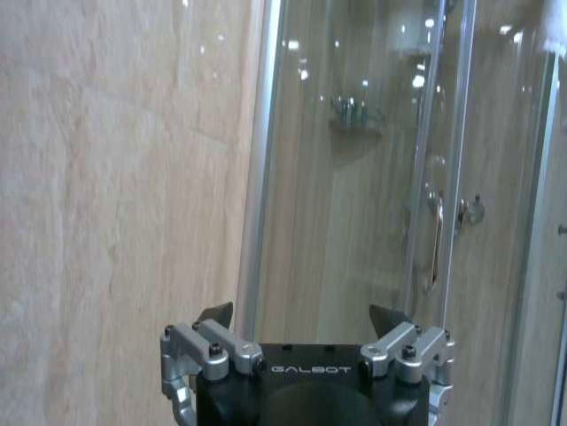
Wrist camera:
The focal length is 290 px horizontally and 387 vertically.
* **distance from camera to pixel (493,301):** 125.3cm.
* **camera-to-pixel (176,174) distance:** 48.9cm.
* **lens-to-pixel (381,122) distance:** 63.0cm.
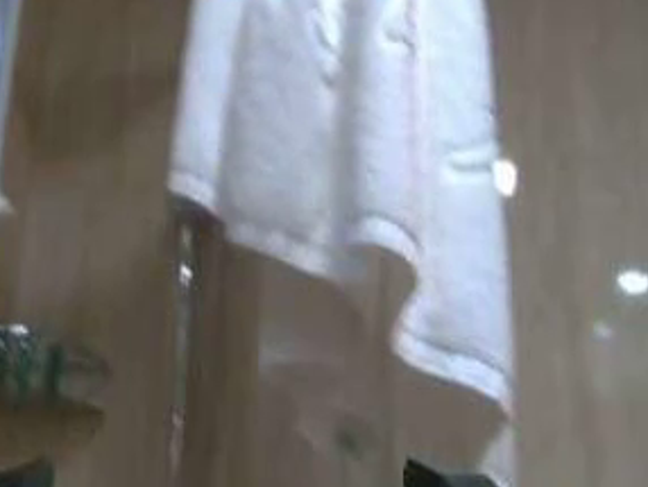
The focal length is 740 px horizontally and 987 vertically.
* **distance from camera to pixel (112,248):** 150.1cm.
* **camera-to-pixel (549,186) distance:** 140.4cm.
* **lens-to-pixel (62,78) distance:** 162.7cm.
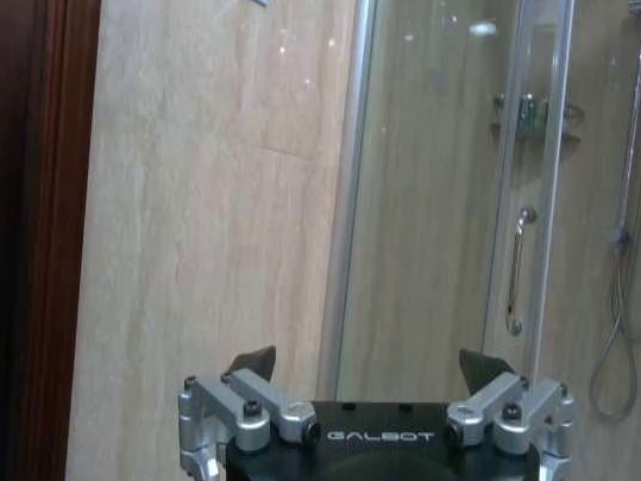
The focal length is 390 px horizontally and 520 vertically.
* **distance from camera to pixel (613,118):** 118.8cm.
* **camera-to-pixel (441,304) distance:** 69.2cm.
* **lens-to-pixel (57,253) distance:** 58.3cm.
